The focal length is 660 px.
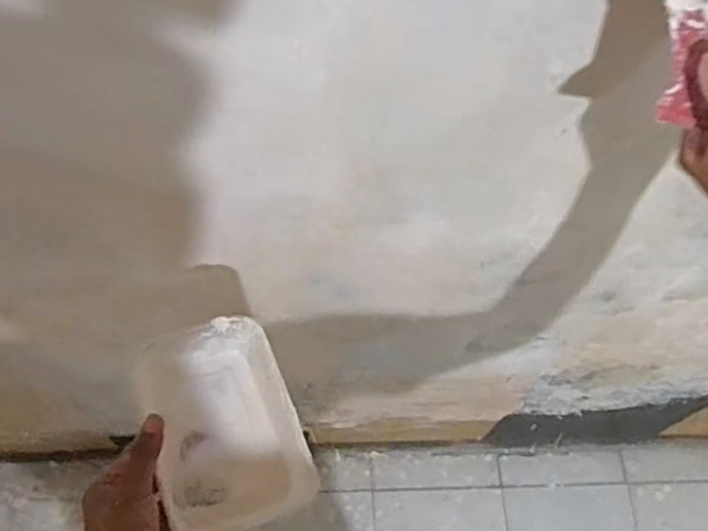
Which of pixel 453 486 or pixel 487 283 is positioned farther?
pixel 453 486

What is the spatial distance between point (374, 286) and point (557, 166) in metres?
0.268

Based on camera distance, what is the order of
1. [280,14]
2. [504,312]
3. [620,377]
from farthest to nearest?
1. [620,377]
2. [504,312]
3. [280,14]

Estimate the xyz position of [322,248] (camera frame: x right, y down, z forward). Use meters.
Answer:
(-0.034, -0.016, 0.703)

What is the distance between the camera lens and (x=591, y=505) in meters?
1.438

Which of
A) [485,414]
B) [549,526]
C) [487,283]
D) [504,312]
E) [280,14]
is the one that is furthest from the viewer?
[549,526]

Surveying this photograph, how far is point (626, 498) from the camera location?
4.762 feet

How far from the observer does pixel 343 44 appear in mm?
469

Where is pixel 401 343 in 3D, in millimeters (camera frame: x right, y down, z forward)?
(70, 118, 966)

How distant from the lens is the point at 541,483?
1.477 meters

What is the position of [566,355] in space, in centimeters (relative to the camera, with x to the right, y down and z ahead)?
(33.3, 14.4, 102.5)

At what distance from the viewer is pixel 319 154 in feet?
1.855

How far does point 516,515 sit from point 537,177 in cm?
105.7

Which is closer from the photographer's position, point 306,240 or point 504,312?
point 306,240

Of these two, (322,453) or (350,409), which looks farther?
(322,453)

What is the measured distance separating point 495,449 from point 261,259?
3.322 ft

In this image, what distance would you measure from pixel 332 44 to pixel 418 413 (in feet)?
2.998

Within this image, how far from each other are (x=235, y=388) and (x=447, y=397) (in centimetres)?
69.2

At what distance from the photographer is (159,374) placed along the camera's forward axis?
0.542 meters

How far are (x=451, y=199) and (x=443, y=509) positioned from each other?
100.7 cm

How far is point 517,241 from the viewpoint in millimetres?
715

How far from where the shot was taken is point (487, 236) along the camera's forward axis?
708mm

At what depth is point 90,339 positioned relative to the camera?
86.0cm
